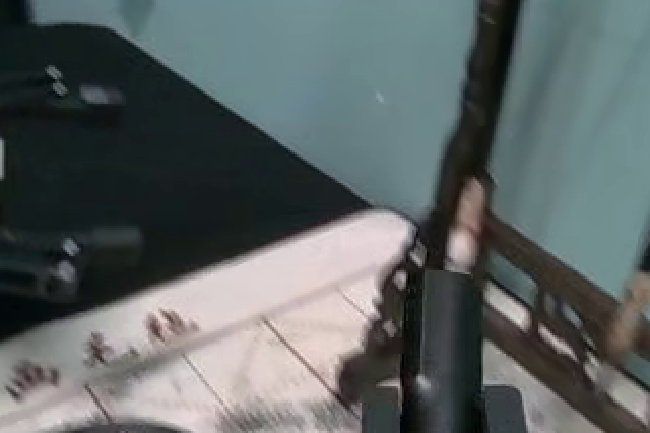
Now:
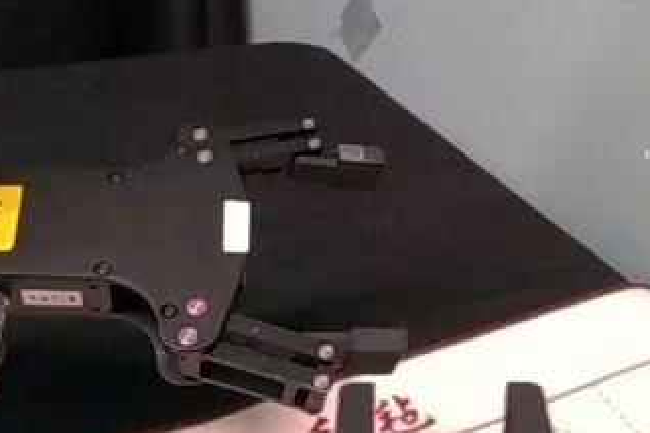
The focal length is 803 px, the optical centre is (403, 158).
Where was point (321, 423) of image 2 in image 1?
[95, 337]
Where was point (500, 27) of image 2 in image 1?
out of view
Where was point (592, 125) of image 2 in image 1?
[336, 76]
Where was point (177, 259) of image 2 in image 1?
out of view
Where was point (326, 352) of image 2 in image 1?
[70, 247]
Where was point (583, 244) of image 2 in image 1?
[341, 183]
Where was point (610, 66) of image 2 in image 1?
[345, 23]
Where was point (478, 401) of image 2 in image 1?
[237, 308]
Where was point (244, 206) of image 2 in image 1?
out of view
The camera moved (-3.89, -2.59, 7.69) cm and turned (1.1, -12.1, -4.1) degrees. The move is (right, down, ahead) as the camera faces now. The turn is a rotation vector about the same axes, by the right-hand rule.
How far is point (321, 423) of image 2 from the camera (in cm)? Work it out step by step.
In image 1: (95, 337)
Lens distortion: small
Corrected for the turn = (95, 337) rotated by (-1.1, 12.1, 4.1) degrees = (265, 327)
Disparity in y = 327 − 423 = -96 px
Pixels from centre = 327 − 158 = 169 px
Depth = (focal length × move down − pixels from centre × move ahead) / disparity = (803 × (-2.59) − 169 × 7.69) / (-96) = (-2079.77 − 1299.61) / (-96) = -3379.38 / (-96) = 35.2 cm
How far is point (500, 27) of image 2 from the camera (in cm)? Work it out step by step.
In image 1: out of view, so can't triangulate
Estimated depth ≈ 54.7 cm
